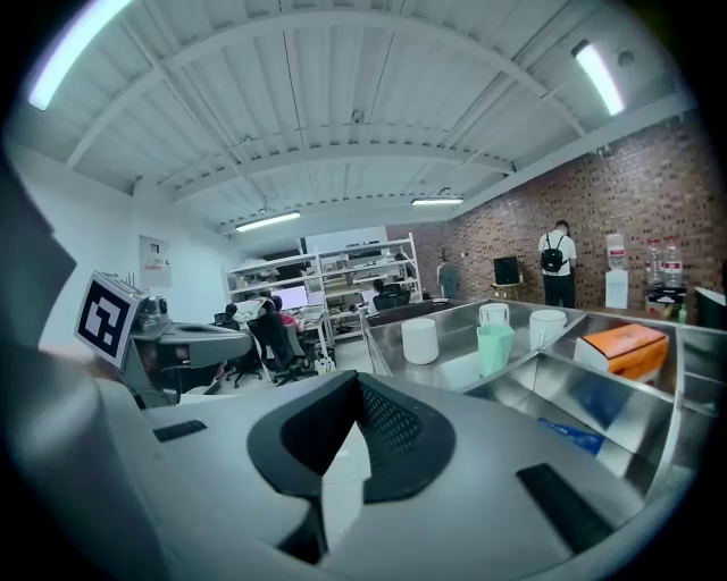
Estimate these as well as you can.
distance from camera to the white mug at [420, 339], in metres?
around 0.366 m
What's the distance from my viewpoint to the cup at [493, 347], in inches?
around 9.7 in
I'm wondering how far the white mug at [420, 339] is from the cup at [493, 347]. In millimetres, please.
around 154 mm
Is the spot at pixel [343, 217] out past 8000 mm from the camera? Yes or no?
no
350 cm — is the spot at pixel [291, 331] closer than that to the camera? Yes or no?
yes
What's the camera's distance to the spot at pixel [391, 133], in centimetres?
around 158.9 cm
